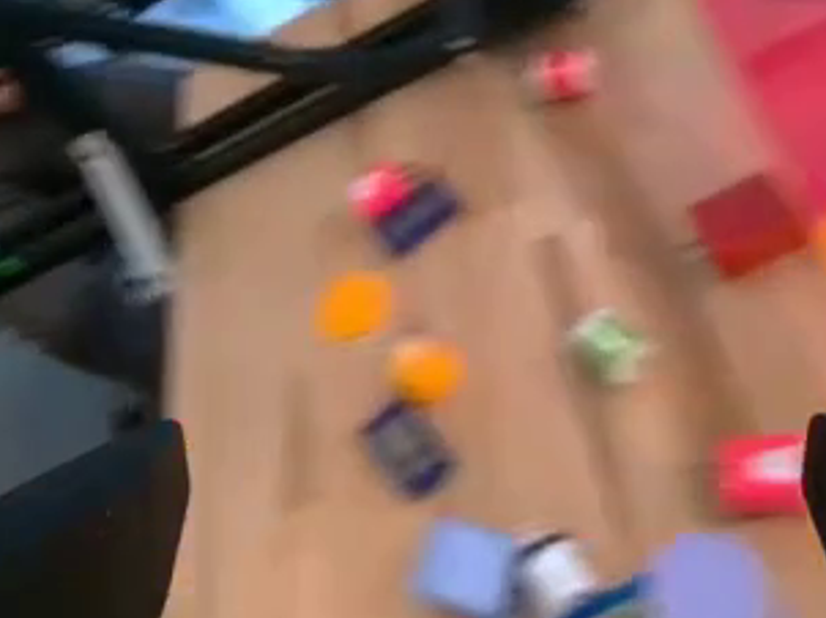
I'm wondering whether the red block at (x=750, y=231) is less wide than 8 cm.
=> Yes
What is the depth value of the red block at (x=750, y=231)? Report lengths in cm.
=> 50.5 cm
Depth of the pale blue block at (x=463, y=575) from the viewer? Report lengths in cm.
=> 47.5 cm
